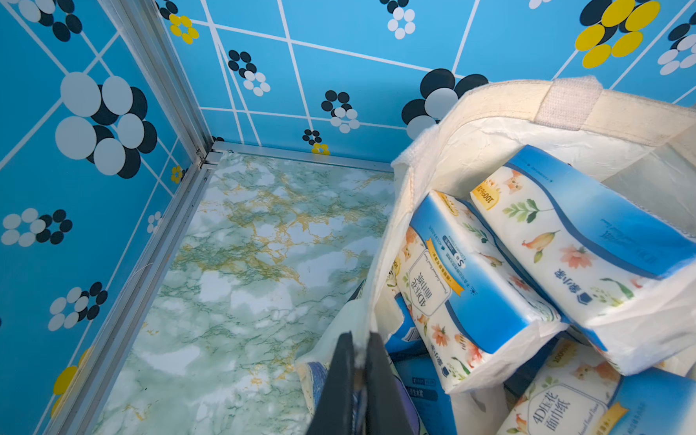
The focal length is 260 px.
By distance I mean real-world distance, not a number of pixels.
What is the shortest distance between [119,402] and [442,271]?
1.237 feet

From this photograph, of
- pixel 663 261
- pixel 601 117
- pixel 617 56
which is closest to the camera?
pixel 663 261

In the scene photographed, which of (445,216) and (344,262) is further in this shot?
(344,262)

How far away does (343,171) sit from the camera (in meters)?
0.50

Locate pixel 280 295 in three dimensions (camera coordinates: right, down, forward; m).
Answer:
(-0.094, 0.101, 0.384)

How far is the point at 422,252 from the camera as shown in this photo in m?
0.22

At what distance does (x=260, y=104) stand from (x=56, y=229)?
31.5cm

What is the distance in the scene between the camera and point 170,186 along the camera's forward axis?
18.79 inches

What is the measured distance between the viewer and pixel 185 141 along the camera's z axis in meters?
0.49

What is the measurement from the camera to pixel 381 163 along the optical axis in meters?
0.53

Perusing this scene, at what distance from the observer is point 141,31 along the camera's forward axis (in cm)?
35.6

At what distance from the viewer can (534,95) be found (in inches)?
8.08

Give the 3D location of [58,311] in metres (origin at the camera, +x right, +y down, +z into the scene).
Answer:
(-0.339, 0.102, 0.327)

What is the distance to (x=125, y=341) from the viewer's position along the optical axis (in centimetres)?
35.2

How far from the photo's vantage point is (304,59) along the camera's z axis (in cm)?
39.9

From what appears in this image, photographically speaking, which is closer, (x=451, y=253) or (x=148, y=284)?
(x=451, y=253)

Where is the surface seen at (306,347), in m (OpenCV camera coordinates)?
(-0.053, 0.157, 0.355)

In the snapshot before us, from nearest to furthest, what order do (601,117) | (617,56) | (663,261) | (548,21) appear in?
(663,261) → (601,117) → (548,21) → (617,56)

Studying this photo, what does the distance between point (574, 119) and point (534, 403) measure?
8.46 inches

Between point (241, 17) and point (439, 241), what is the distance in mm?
390

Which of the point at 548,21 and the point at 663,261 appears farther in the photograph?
the point at 548,21

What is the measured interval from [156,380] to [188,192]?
0.916 ft

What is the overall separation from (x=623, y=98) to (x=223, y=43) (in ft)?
1.57
